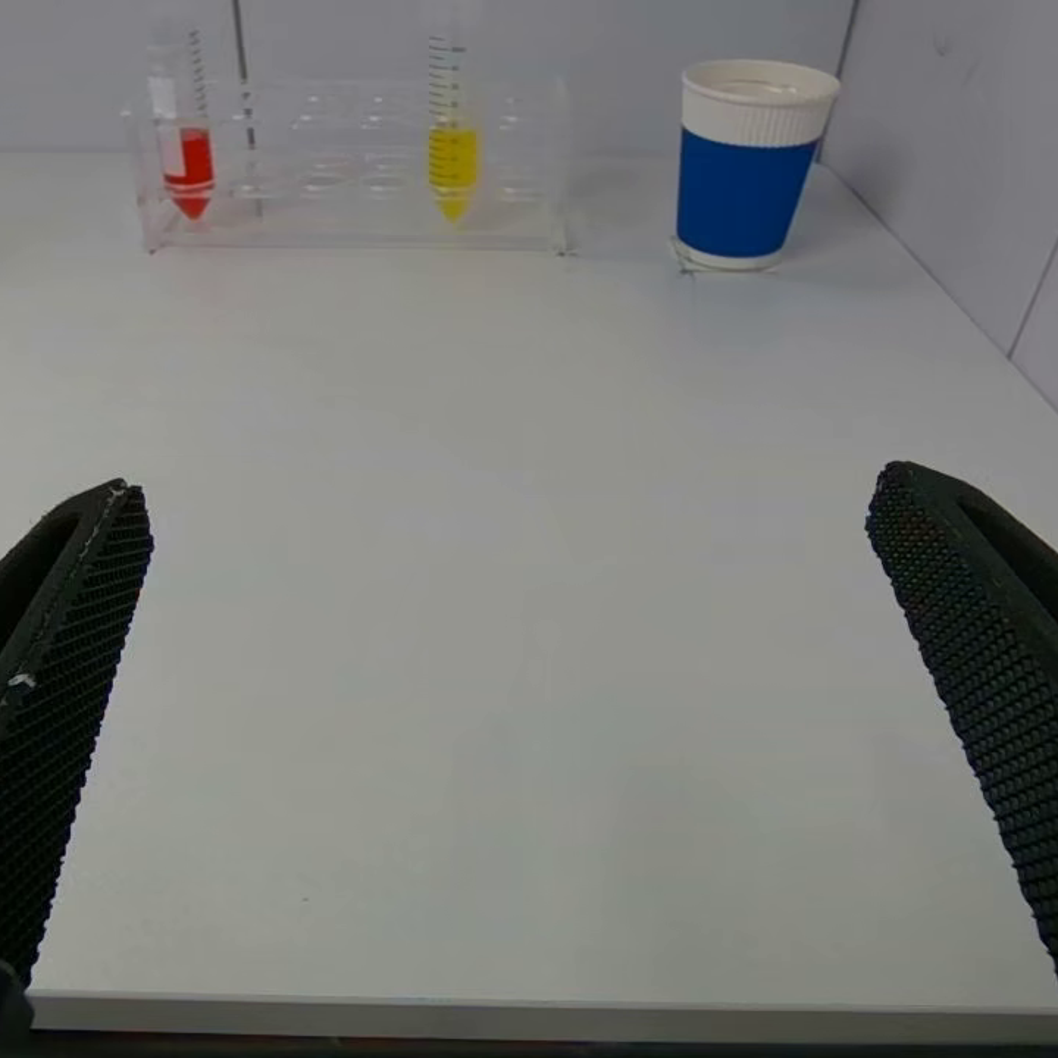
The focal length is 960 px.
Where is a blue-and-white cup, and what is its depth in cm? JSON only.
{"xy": [758, 100], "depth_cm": 45.6}
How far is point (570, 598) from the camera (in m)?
0.315
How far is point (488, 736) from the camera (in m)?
0.270
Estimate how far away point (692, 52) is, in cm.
62.9
